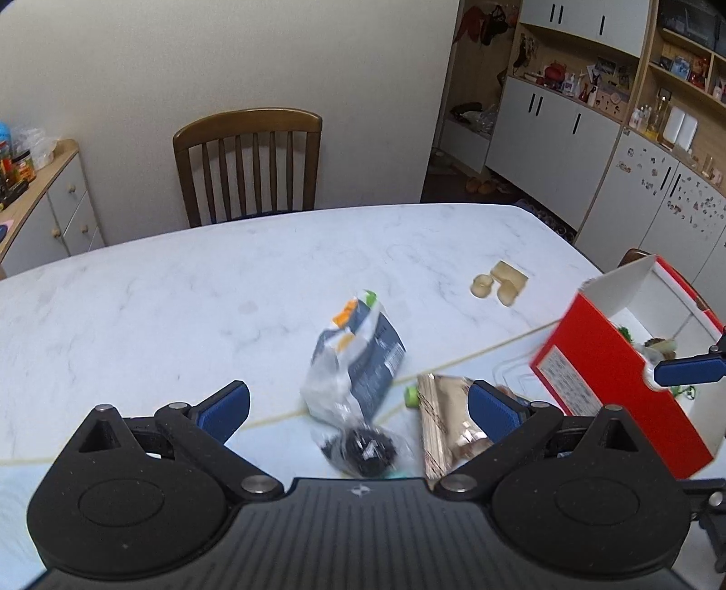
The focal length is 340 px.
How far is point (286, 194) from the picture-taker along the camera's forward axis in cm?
106.3

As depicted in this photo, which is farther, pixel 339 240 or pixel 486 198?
pixel 486 198

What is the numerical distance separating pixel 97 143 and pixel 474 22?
2905 mm

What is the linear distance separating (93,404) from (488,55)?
3292 millimetres

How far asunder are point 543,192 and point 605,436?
242.5cm

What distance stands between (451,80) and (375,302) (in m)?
3.001

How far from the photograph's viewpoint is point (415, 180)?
1.354 m

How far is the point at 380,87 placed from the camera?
1003mm

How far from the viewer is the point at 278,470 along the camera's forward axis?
0.751ft

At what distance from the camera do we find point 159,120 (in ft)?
2.519

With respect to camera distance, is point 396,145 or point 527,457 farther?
point 396,145

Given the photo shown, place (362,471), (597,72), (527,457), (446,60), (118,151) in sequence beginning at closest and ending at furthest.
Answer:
(527,457)
(362,471)
(118,151)
(446,60)
(597,72)

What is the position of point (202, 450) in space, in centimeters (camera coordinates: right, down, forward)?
(-3.7, 3.5, 6.9)

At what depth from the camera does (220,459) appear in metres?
0.066

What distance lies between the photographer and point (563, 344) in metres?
0.278

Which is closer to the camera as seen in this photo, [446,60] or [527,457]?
[527,457]

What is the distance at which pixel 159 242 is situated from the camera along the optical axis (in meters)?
0.405

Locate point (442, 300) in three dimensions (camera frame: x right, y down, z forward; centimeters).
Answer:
(9.5, -0.3, 38.5)

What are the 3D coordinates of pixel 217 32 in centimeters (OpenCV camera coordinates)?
(-39.9, -75.7, 66.5)

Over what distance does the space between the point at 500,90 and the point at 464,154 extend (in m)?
0.676

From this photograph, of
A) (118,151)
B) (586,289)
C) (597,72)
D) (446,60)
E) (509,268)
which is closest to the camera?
(586,289)

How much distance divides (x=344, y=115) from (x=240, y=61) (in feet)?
1.318

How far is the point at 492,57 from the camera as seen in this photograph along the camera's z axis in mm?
2195
